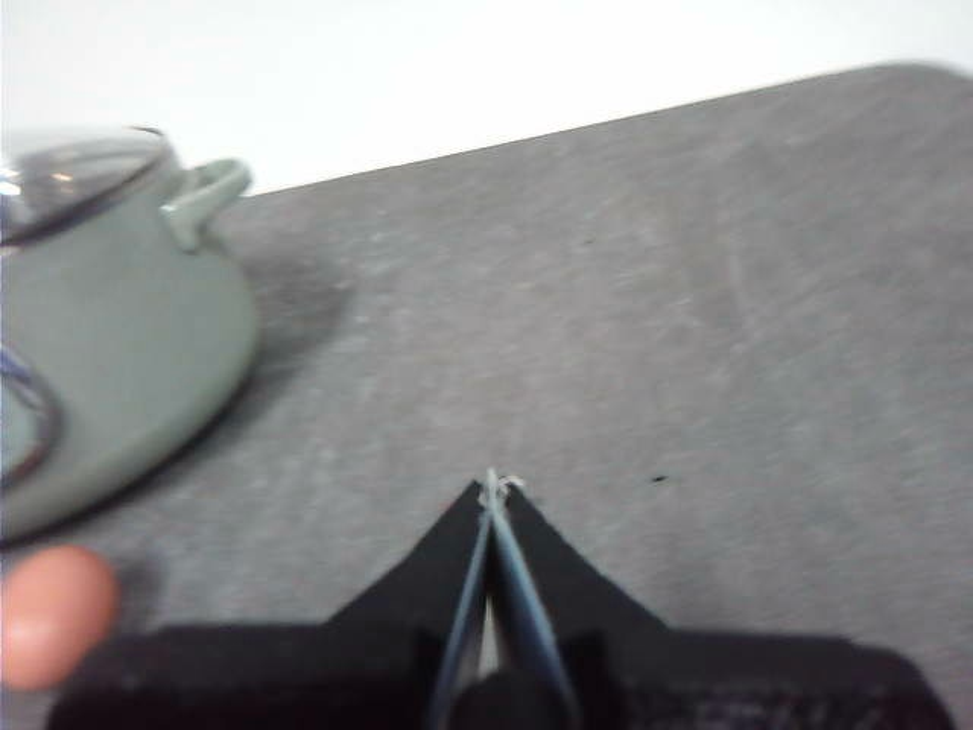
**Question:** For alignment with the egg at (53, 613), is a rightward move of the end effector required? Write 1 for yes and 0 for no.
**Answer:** 0

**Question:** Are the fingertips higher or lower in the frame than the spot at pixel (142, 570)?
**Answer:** higher

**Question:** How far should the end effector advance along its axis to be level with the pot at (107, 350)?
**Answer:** 17.6 cm

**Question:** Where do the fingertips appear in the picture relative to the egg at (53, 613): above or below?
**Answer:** above

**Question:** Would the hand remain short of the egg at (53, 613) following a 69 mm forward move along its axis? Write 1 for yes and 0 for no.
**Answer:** 1

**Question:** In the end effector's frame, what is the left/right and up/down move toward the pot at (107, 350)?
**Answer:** left 17.5 cm, then down 3.4 cm

